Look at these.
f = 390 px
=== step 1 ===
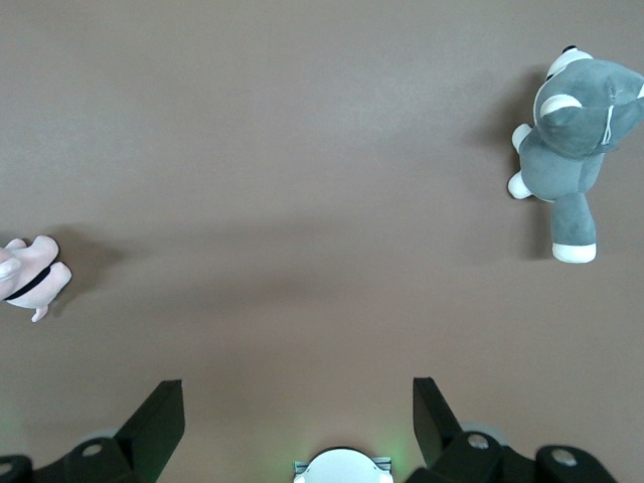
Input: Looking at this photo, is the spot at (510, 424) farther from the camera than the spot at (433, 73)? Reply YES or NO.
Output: YES.
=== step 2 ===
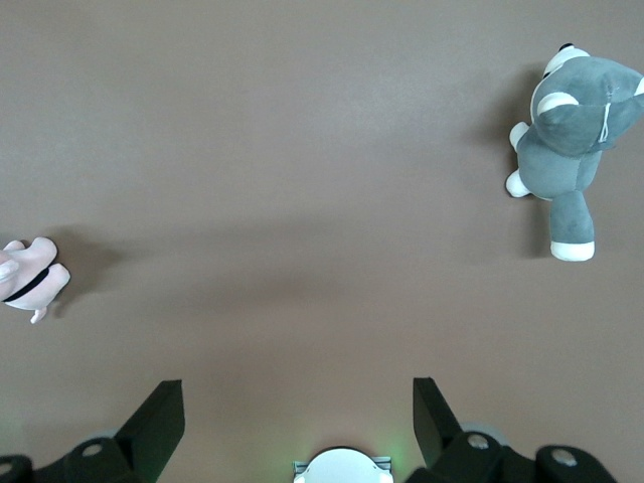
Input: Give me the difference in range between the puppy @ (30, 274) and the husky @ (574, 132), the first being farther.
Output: 0.148 m.
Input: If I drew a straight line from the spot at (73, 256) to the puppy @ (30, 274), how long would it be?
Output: 0.073 m.
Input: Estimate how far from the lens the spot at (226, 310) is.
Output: 0.678 m.
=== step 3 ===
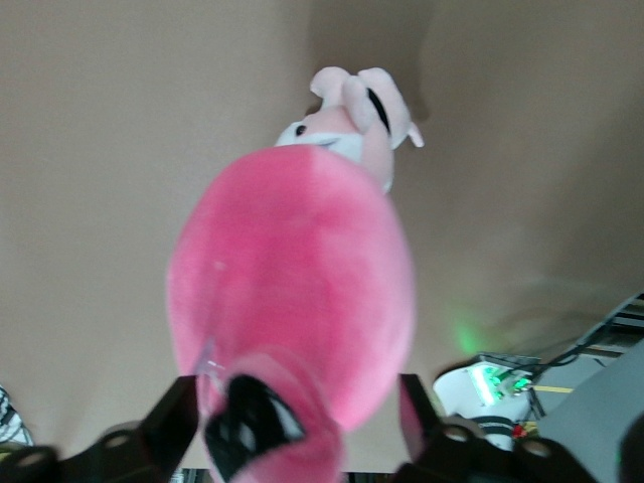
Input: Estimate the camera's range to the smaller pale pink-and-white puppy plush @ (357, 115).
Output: 0.337 m.
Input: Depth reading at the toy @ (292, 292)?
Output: 0.153 m.
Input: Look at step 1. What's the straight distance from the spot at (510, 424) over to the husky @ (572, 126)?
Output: 0.532 m.
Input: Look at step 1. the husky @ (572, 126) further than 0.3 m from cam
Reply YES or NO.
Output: YES.
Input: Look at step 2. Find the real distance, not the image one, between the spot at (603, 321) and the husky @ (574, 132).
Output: 0.372 m.
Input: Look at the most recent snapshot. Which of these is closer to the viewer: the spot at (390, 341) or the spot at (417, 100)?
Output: The spot at (390, 341).
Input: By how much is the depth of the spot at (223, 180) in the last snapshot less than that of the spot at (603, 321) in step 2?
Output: 0.467 m.
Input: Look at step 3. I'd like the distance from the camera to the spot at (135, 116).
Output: 0.454 m.
